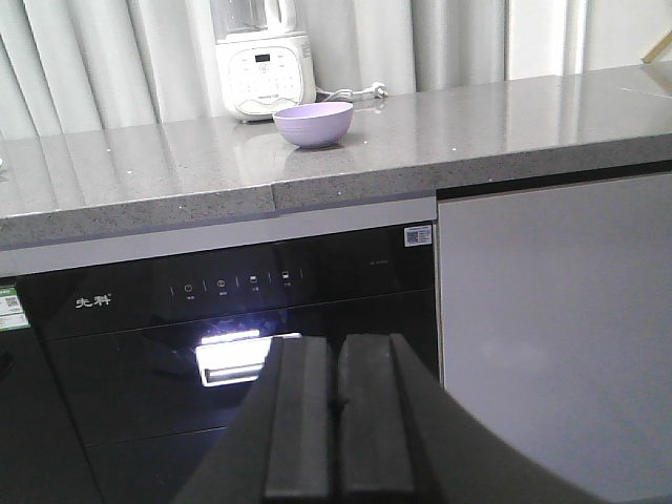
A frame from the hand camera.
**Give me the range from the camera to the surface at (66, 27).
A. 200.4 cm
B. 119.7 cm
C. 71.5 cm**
B

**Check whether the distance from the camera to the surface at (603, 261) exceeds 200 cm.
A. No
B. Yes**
A

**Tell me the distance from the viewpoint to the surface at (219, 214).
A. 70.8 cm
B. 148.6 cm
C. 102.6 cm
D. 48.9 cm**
A

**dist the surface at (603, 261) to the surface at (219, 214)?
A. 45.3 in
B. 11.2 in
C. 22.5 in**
C

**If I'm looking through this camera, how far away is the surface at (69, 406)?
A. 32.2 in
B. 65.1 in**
A

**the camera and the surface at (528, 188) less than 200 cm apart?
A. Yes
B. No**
A

